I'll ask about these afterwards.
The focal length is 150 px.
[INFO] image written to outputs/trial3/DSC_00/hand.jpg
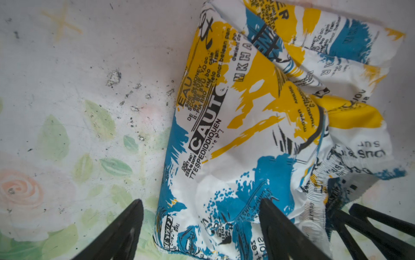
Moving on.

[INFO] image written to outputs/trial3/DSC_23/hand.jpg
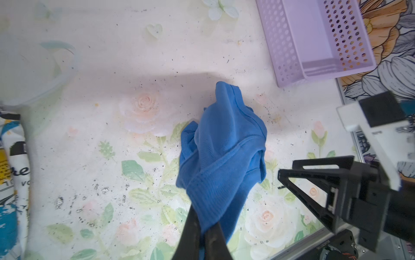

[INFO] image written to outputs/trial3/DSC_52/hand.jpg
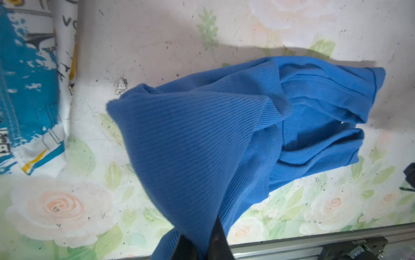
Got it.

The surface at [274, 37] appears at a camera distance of 17 centimeters.
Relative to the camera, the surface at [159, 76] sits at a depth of 16 centimeters.
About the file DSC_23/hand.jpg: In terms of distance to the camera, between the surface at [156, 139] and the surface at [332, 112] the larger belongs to the surface at [332, 112].
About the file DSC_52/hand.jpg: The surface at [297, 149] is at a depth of 21 centimeters.
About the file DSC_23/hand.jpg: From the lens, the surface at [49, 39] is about 27 centimeters away.
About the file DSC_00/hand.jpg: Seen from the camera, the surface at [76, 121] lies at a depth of 15 centimeters.
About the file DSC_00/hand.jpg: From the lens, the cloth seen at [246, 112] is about 12 centimeters away.
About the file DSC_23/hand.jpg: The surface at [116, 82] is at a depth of 30 centimeters.
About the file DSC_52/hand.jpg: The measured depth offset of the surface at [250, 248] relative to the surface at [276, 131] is 11 centimeters.
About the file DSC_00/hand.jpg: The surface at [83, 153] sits 16 centimeters from the camera.
